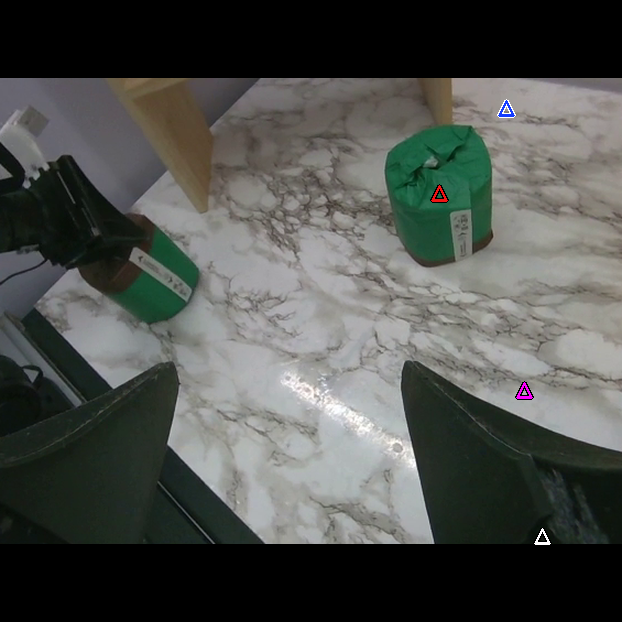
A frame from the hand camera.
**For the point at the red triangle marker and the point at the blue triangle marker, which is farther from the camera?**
point at the blue triangle marker

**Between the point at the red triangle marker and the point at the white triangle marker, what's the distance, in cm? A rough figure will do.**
40

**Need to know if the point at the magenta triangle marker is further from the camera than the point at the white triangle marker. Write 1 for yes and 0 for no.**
1

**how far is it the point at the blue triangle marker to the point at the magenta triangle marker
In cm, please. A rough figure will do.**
42

